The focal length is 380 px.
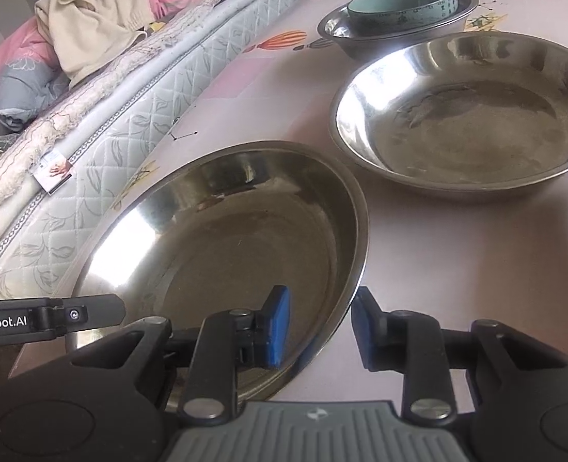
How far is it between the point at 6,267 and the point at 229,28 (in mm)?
732

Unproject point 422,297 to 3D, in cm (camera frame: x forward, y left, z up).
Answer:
(17.6, -6.6, -3.3)

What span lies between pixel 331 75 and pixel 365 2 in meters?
0.097

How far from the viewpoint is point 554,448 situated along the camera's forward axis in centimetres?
4.0

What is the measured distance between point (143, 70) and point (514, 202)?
69.3 centimetres

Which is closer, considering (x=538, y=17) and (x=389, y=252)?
(x=389, y=252)

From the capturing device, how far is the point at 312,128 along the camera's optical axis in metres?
0.318

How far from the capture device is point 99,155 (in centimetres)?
62.5

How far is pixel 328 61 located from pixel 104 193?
0.462 m

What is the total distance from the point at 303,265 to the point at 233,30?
0.869 meters

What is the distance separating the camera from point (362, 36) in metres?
0.331

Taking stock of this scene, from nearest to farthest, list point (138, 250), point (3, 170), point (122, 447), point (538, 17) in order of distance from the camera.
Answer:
point (122, 447)
point (138, 250)
point (538, 17)
point (3, 170)

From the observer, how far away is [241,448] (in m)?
0.050

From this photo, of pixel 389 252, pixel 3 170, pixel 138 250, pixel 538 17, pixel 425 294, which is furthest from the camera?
pixel 3 170

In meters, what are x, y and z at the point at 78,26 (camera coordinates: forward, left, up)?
(0.822, 0.566, 0.531)

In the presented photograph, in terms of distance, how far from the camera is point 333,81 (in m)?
0.362

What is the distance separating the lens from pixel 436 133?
9.94 inches

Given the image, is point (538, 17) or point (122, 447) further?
point (538, 17)

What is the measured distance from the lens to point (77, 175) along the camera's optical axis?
590mm

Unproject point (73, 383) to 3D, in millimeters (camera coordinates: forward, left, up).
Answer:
(61, 40, -29)

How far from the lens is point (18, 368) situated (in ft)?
0.883

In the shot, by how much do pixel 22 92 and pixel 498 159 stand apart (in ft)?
3.581

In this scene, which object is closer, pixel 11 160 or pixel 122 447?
pixel 122 447
